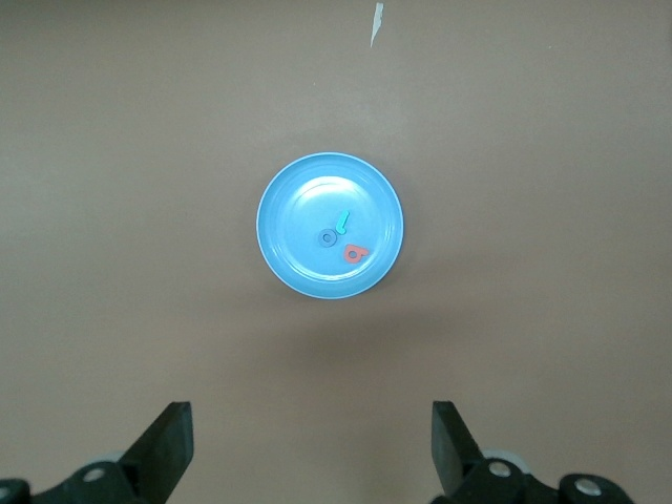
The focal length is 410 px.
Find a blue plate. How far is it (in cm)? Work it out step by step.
Location: (330, 217)
Edges: (256, 225), (402, 225)
Apparent size = 402 - 256 = 146 px
Physical size ≈ 19.7 cm
Depth = focal length × physical size / apparent size = 410 × 19.7 / 146 = 55.3 cm
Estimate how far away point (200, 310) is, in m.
0.60
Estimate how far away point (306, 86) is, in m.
0.54
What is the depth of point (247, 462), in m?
0.64
